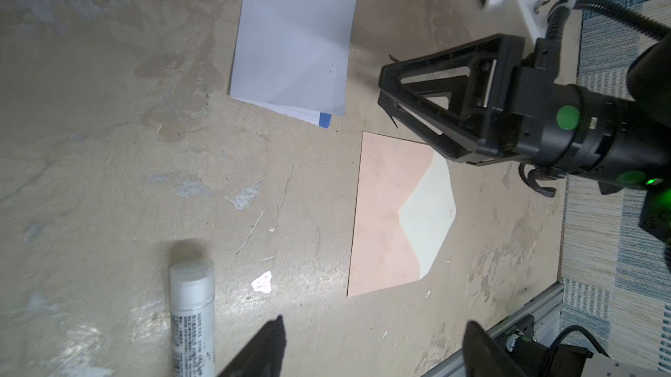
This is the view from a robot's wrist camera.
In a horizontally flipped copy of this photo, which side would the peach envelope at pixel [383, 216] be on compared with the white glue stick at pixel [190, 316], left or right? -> left
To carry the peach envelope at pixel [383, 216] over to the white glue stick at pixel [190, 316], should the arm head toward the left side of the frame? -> yes
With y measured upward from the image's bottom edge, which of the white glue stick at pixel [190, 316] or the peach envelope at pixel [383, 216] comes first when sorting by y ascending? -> the white glue stick
